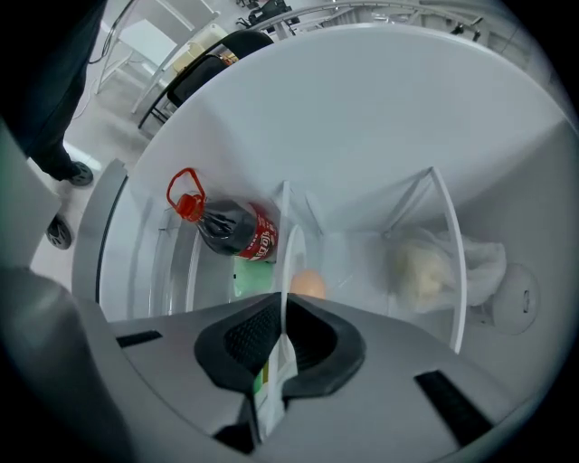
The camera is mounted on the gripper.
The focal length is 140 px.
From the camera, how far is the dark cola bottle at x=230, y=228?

Approx. 19.6 centimeters

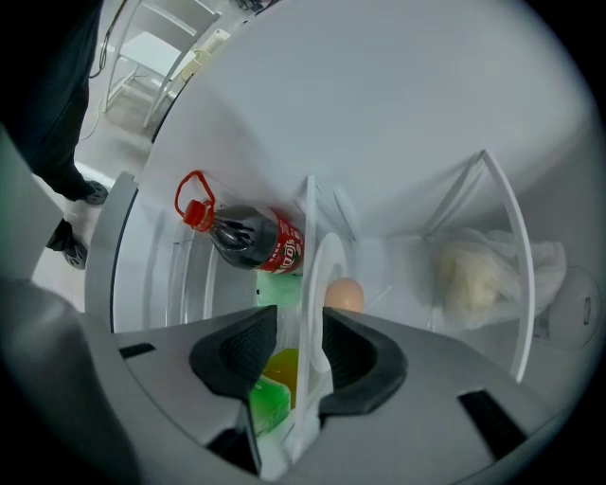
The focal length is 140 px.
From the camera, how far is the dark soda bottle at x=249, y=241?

Approx. 17.7 centimeters

